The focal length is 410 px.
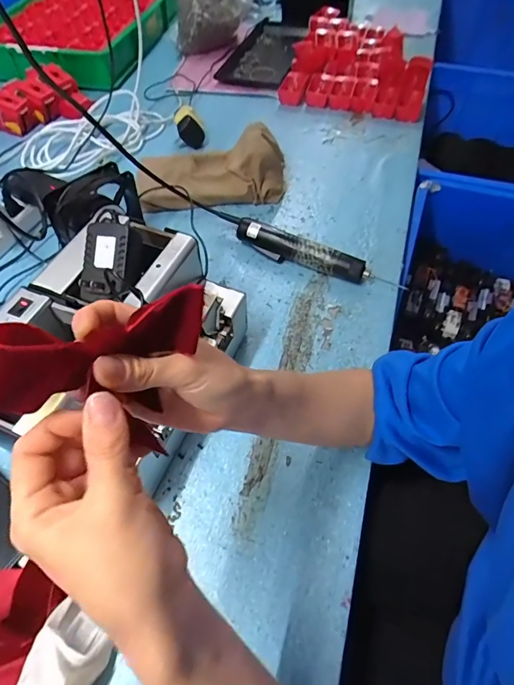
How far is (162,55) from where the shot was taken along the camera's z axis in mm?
1053

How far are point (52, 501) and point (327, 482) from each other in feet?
0.99

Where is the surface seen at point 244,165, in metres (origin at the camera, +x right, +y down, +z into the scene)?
(-0.020, -0.279, 0.648)

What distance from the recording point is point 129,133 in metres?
0.78

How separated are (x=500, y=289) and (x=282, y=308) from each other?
0.50m

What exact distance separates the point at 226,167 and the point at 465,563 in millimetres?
643

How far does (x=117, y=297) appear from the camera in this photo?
38.5 cm

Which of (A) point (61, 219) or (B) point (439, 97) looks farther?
(B) point (439, 97)

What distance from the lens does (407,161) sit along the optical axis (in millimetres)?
772

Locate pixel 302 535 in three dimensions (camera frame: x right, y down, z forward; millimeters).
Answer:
(45, 191, 405)

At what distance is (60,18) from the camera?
3.177 ft

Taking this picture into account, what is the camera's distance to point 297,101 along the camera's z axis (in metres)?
0.87

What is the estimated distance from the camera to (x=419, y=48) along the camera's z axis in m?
1.12

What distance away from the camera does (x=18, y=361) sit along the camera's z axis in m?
0.17

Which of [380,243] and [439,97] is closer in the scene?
[380,243]

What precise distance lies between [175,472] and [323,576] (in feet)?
0.59

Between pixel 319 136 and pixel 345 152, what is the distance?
7.2cm

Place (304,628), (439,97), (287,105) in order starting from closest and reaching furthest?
1. (304,628)
2. (287,105)
3. (439,97)

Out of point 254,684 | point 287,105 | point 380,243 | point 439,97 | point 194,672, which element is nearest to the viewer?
point 194,672

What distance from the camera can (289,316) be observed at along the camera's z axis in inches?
22.12

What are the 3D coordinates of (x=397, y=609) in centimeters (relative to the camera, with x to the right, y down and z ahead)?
(14.5, 27.4, 42.1)

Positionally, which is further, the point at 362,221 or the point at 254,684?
the point at 362,221

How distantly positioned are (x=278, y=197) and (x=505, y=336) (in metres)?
0.50
